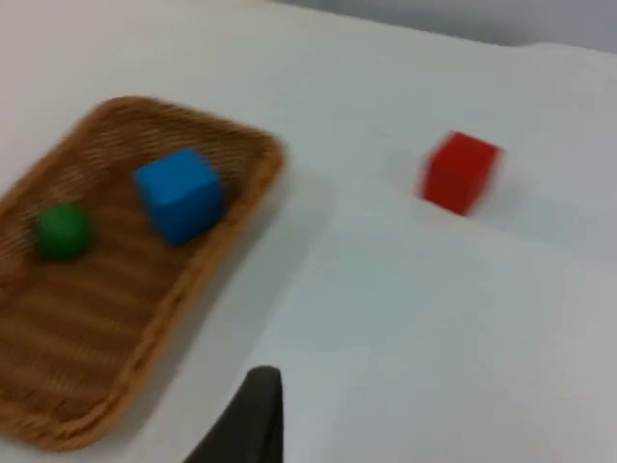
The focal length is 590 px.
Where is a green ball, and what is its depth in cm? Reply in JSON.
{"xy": [63, 227], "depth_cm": 46.4}
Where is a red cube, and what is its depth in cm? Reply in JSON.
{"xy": [461, 166], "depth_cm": 49.4}
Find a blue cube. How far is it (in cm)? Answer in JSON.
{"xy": [180, 188], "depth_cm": 46.1}
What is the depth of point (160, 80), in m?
0.674
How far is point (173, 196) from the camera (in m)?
0.456
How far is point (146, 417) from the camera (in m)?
0.408
